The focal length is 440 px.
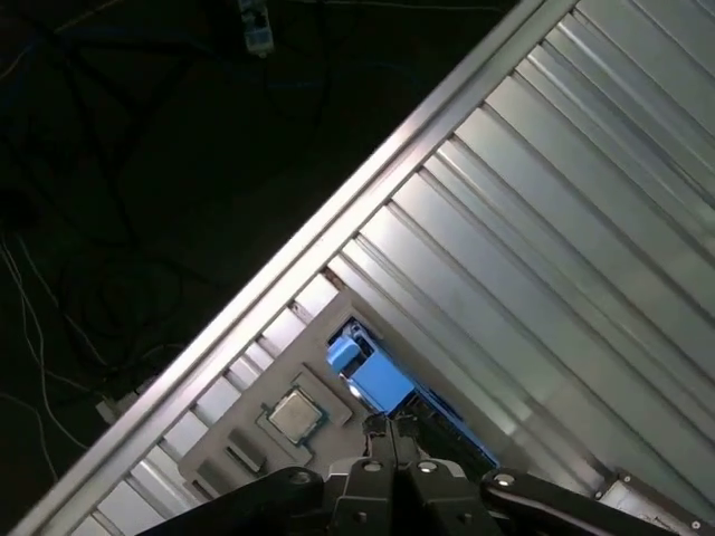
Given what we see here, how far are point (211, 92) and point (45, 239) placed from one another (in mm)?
594

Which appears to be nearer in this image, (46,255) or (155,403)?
(155,403)

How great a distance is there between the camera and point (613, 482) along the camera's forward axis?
363 millimetres

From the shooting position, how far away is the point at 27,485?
1.174m

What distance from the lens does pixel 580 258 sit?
378 mm

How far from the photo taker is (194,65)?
1177 millimetres

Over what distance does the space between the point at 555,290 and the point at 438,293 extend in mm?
101

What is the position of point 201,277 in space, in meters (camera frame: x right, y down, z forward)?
(-0.415, 0.011, 1.177)

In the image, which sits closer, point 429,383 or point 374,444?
point 374,444

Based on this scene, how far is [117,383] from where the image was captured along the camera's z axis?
117.5 centimetres

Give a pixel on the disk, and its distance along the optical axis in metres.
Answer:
[375, 380], 0.215 metres

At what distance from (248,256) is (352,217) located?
85.5cm

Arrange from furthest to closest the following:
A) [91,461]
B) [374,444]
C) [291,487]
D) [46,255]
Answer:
[46,255], [91,461], [374,444], [291,487]

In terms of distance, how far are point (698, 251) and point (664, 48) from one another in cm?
18.2

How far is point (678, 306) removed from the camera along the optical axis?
37.8 cm

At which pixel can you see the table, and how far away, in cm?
(560, 223), 37.8 cm

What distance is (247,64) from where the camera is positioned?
3.897ft

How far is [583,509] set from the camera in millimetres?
97

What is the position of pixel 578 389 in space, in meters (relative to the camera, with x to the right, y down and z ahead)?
(0.188, 0.099, 0.375)
